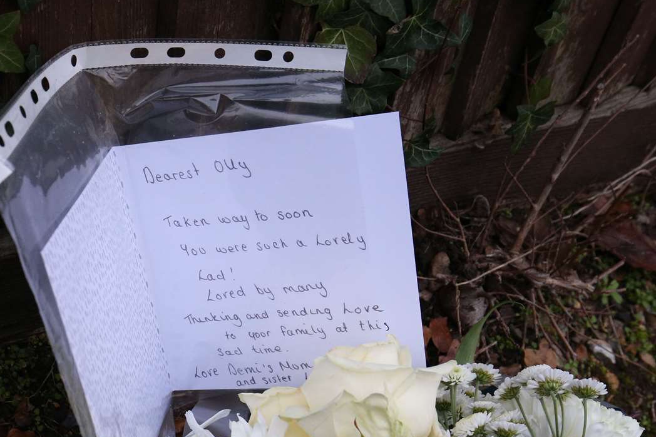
1. Check: the white rose at (x=293, y=436) nearer than 270 millimetres to camera? Answer yes or no.
No
2. Can you tell if the perforated plastic strip at (x=133, y=56) is more than 1000 millimetres away from the camera? Answer yes or no.
No
3. For this image, determine the depth of the handwritten card at (x=231, y=269).
540 millimetres
